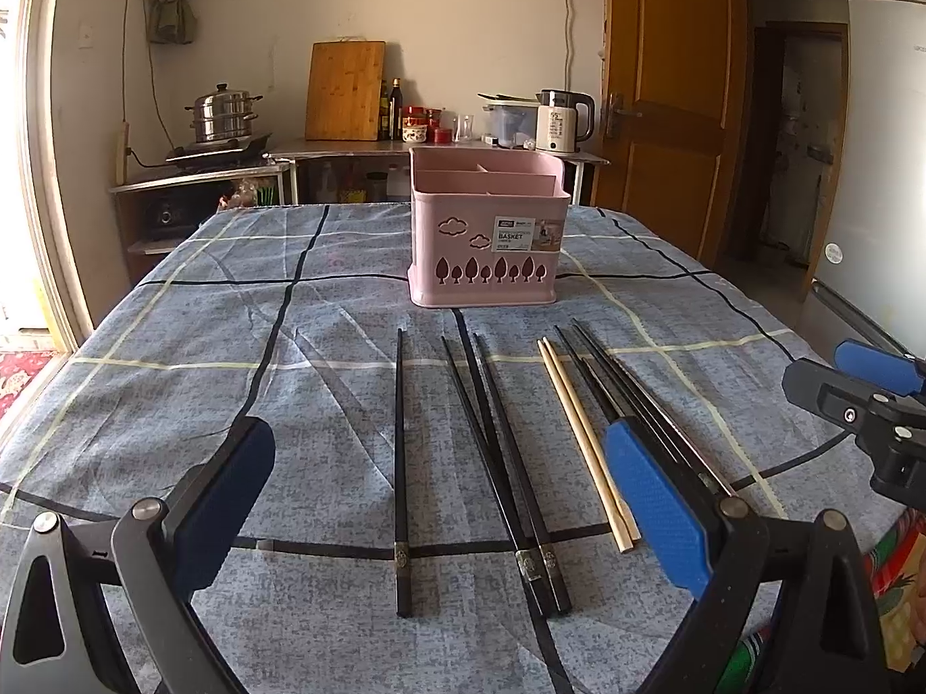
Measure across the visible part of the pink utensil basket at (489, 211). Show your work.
Physical size ≈ 14.3 cm
Edge pixels: (412, 226), (563, 229)
Size in the image = √((563 - 412)² + (229 - 226)²) = 151 px
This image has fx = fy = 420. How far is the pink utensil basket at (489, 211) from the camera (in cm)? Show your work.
Distance from the camera = focal length · physical size / size in the image = 420 · 14.3 / 151 = 39.8 cm
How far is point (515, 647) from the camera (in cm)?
12.9
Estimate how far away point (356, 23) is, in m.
1.456
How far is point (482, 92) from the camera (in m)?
1.648
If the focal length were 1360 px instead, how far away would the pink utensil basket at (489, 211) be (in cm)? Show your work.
Distance from the camera = focal length · physical size / size in the image = 1360 · 14.3 / 151 = 128.8 cm
